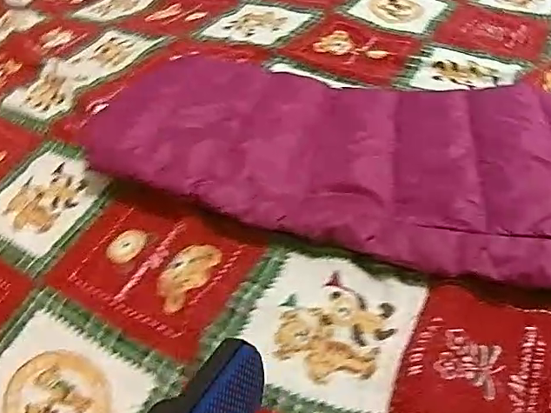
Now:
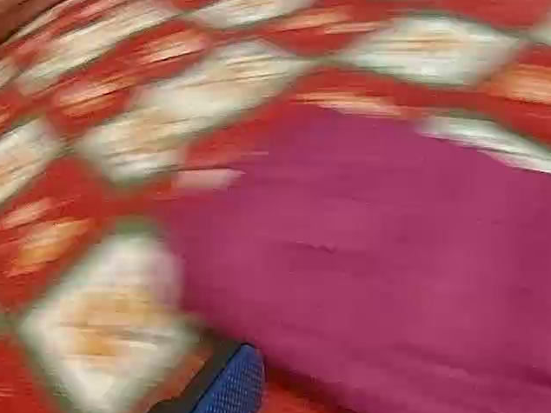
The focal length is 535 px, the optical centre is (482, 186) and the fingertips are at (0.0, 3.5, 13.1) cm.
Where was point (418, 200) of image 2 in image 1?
[251, 102]
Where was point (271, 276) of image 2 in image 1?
[160, 145]
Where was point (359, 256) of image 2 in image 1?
[216, 130]
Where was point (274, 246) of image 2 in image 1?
[159, 130]
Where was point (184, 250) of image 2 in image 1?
[92, 147]
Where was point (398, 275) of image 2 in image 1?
[244, 138]
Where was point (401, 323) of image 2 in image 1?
[247, 163]
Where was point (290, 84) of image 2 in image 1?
[151, 54]
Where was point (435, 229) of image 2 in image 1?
[264, 116]
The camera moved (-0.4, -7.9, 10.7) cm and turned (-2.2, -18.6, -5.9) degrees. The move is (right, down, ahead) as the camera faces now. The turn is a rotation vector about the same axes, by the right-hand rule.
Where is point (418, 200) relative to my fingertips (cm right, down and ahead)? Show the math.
Match in image 1: (251, 102)
Lens distortion: too large to triangulate
Depth by eye ~ 22.1 cm
Right of the camera = (x - centre x) * depth / focal length = (418 - 482) * 22.1 / 535 = -2.6 cm
Down from the camera = (y - centre y) * depth / focal length = (200 - 186) * 22.1 / 535 = 0.6 cm
From the fingertips = (right, down, depth) - fingertips = (-2.6, 0.6, 22.1) - (0.0, 3.5, 13.1) = (-2.6, -2.9, 9.0) cm
Between the fingers? no
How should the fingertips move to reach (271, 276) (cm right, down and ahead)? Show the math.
Match in image 1: (160, 145)
Lens distortion: too large to triangulate
Depth by eye ~ 18.2 cm
Right of the camera ~ -7.7 cm
Down from the camera ~ 3.3 cm
From the fingertips = (right, down, depth) - fingertips = (-7.7, 3.3, 18.2) - (0.0, 3.5, 13.1) = (-7.7, -0.2, 5.1) cm
Between the fingers? no
